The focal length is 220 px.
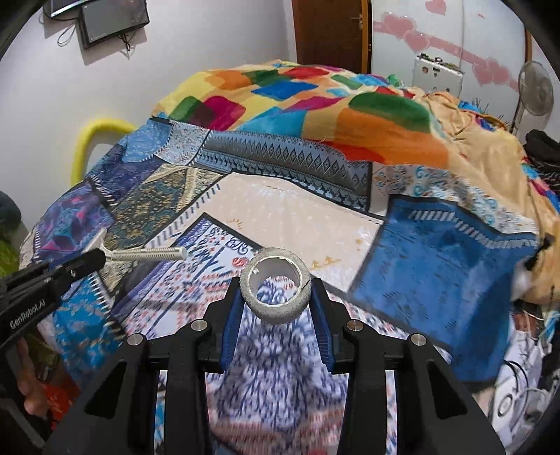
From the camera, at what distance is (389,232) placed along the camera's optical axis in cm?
21.5

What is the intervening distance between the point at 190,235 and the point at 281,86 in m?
0.518

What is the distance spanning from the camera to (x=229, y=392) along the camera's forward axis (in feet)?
0.455

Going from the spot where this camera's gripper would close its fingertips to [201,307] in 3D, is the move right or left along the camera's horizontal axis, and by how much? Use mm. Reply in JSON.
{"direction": "left", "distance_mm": 69}

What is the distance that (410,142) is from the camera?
0.833ft

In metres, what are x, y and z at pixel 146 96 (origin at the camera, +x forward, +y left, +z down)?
(0.938, 0.760, -0.811)

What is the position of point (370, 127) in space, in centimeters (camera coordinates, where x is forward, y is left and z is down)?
(27.6, -14.7, -15.7)

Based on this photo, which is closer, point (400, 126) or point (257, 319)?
point (257, 319)

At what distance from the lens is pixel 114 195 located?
1.077 ft

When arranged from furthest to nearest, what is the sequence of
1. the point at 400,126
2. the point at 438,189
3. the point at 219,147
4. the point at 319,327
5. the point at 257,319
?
1. the point at 219,147
2. the point at 400,126
3. the point at 438,189
4. the point at 257,319
5. the point at 319,327

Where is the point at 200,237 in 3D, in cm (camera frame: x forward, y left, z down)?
(24.2, 8.5, 0.6)

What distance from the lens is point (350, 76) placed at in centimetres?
64.5

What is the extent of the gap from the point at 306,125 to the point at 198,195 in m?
0.200

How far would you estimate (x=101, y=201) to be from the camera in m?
0.311

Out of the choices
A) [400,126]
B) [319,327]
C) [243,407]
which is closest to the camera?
[319,327]

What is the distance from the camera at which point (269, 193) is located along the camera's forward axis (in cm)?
27.2

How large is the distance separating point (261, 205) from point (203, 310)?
5.49 inches

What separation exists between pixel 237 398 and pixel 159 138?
66.1 centimetres

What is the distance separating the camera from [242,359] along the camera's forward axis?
0.156 meters

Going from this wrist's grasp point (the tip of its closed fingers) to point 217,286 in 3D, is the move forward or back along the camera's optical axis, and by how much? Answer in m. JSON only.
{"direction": "forward", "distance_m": 0.073}

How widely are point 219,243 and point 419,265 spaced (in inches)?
8.53

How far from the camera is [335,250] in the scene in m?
0.211

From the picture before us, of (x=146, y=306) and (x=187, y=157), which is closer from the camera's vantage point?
(x=146, y=306)

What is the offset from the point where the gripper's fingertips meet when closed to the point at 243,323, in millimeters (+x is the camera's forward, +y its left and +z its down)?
(47, 27, 44)

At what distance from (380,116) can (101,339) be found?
0.490 metres

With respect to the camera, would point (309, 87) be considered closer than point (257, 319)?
No

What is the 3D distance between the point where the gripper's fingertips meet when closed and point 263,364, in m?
0.076
